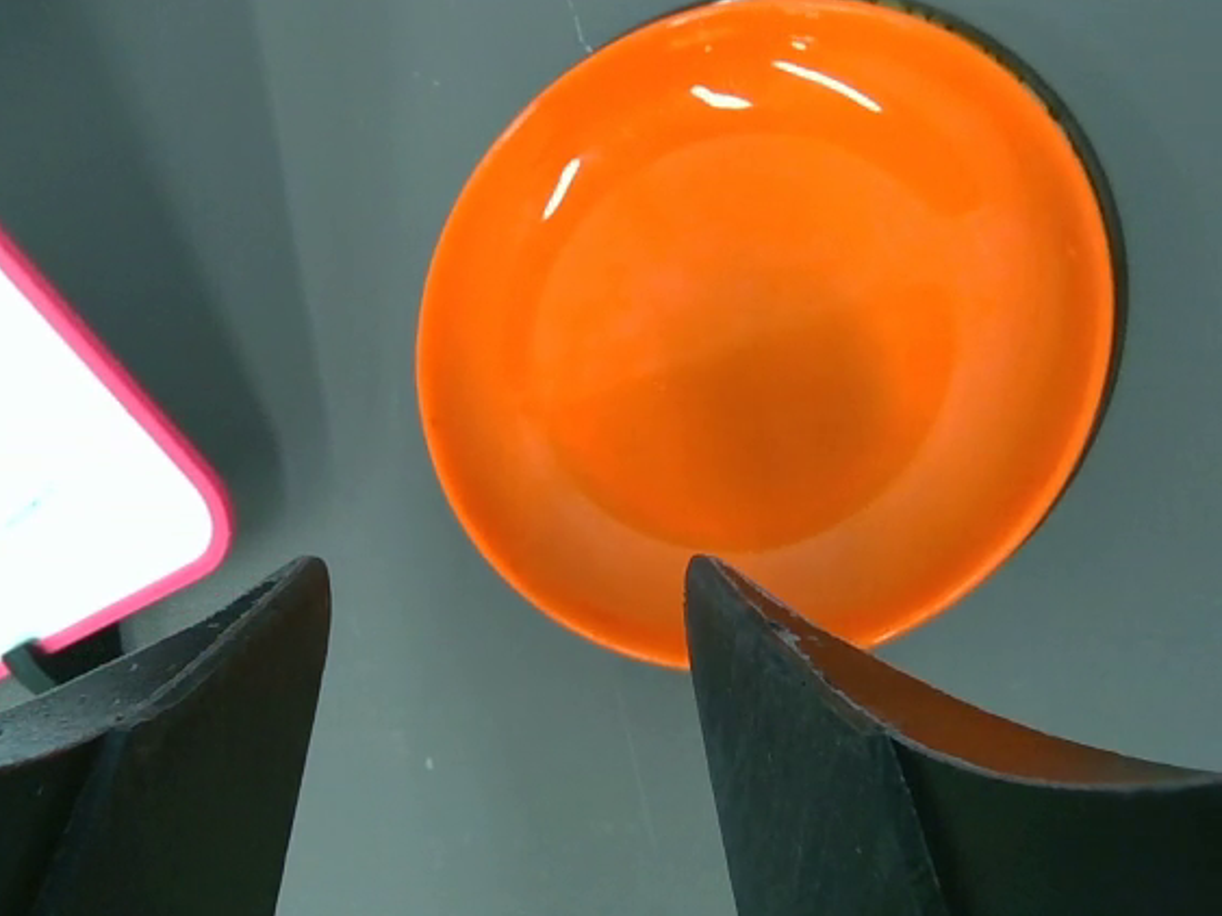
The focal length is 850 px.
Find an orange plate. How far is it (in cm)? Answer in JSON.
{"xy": [765, 322], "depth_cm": 20.6}
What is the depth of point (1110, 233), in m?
0.181
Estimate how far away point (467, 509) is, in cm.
21.3
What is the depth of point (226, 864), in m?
0.096
